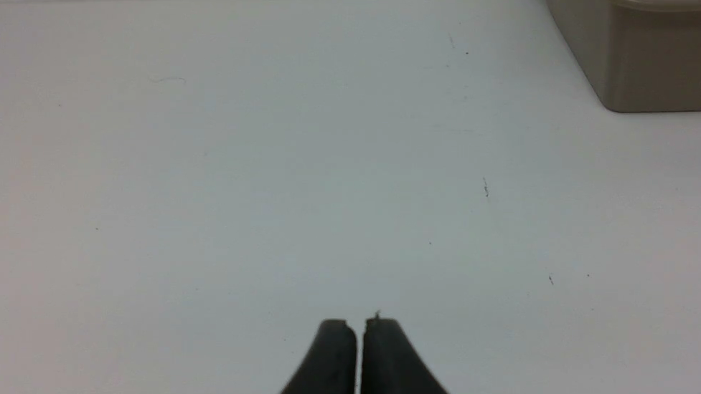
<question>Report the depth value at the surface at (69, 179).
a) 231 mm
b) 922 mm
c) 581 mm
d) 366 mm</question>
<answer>d)</answer>
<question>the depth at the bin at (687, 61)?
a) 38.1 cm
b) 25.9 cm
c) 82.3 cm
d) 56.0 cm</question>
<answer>a)</answer>
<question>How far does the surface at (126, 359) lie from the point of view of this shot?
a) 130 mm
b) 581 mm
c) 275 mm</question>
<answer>c)</answer>
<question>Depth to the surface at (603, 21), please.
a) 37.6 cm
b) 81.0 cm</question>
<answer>a)</answer>
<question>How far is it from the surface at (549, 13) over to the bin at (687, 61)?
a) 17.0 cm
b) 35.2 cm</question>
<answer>a)</answer>
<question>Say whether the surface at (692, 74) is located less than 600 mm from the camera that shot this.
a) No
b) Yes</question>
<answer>b)</answer>
